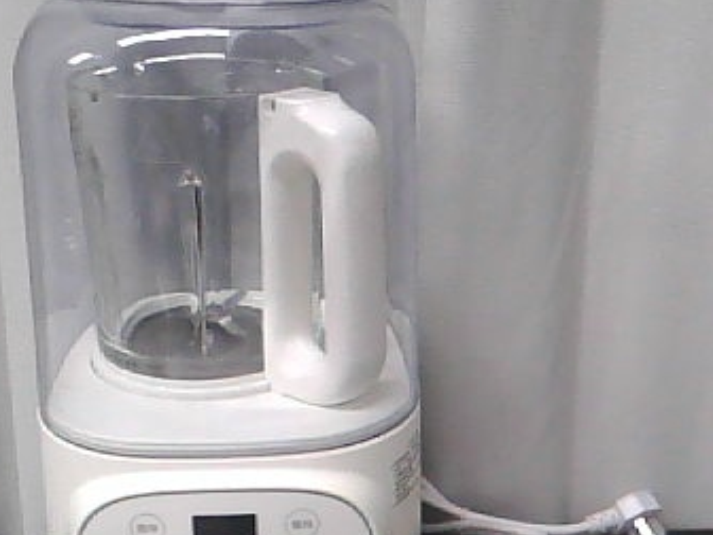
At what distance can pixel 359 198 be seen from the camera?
0.484 metres

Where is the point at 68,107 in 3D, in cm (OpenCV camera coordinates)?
(-13.4, -7.5, 50.1)

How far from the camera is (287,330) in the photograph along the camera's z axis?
0.534 metres

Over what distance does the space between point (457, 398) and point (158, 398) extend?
0.239 metres

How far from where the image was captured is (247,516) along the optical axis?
49.1cm

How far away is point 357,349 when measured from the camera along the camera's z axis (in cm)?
50.5

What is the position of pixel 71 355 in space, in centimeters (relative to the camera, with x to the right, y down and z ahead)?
(-15.3, 4.8, 56.9)

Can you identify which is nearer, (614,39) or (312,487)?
(312,487)

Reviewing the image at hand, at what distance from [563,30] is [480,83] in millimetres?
61

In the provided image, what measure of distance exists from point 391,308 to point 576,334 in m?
0.205

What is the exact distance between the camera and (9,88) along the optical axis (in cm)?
61.7

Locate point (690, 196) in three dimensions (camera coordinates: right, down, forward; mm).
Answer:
(212, -45, 668)

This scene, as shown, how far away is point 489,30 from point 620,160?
0.124 metres

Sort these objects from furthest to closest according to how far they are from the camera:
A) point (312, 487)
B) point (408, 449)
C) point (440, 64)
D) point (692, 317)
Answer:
point (692, 317) → point (440, 64) → point (408, 449) → point (312, 487)

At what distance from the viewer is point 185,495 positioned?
1.598ft

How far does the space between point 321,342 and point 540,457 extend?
0.760ft

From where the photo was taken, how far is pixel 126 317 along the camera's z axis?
572 millimetres

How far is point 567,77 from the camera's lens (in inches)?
25.70

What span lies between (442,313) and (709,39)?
23.2 centimetres

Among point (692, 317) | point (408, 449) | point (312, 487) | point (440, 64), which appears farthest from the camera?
point (692, 317)

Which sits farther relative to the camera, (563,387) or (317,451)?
(563,387)

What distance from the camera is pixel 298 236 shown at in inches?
20.52

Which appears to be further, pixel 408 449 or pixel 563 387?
pixel 563 387
